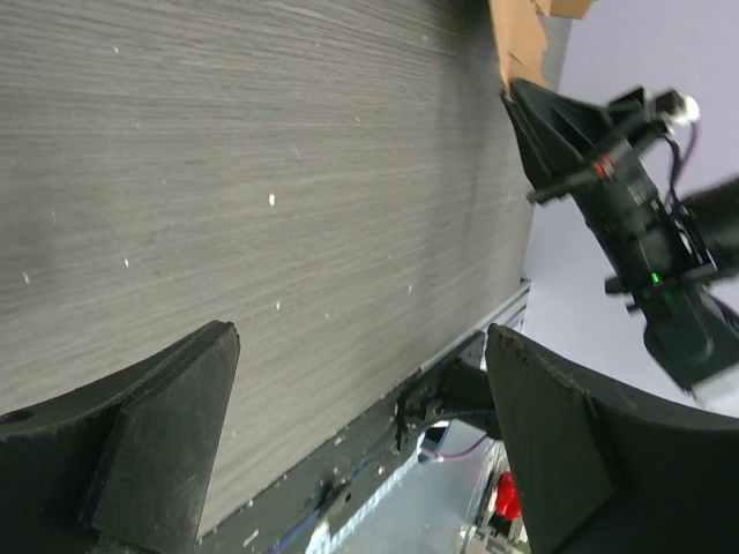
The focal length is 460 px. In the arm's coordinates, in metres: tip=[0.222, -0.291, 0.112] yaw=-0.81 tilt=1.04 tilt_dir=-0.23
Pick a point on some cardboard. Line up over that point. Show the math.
Cardboard: pixel (520, 34)
Where the gripper would land: (176, 271)
Error right in the image: about 0.303 m
Error up in the image: about 0.120 m
Image right, in the arm's axes = (cos(yaw), sin(yaw)) = (cos(-0.81), sin(-0.81)) = (0.689, -0.724)
Image up, in the arm's axes = (-sin(yaw), cos(yaw)) = (0.724, 0.689)
Move = error right * image right + error up * image up = 0.303 * (0.689, -0.724) + 0.120 * (0.724, 0.689) = (0.296, -0.137) m
New position = tip + move = (0.222, -0.291) + (0.296, -0.137) = (0.518, -0.428) m
Length of the move = sqrt(0.296^2 + (-0.137)^2) = 0.326 m
Lined up before the move (within 0.02 m)? 0.326 >= 0.02, so no
